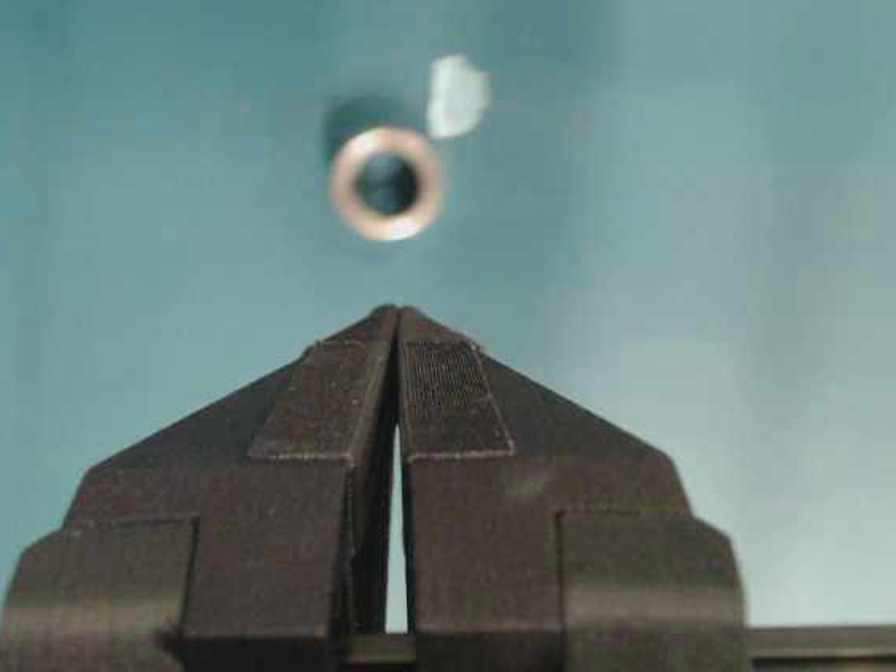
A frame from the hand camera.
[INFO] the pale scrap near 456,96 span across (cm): 1.3
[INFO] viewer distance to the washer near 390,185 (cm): 22.5
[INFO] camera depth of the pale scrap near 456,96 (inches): 8.6
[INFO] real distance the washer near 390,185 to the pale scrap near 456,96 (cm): 2.4
